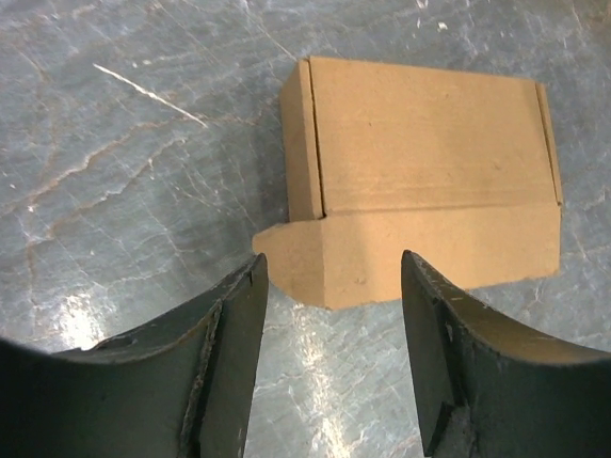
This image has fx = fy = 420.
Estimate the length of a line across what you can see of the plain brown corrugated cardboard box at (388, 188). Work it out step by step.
Real size ≈ 18.6 cm
Edge pixels: (287, 178), (560, 206)
Size in the image = √((560 − 287)² + (206 − 178)²) = 274 px
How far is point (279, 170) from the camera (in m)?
0.27
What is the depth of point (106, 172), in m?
0.23
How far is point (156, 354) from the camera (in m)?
0.06
